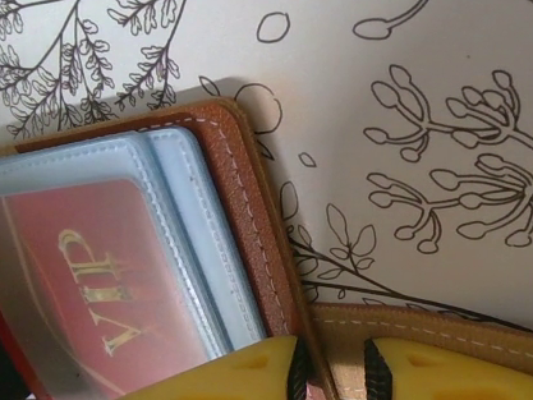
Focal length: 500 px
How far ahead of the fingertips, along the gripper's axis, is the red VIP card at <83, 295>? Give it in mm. About 11 millimeters.
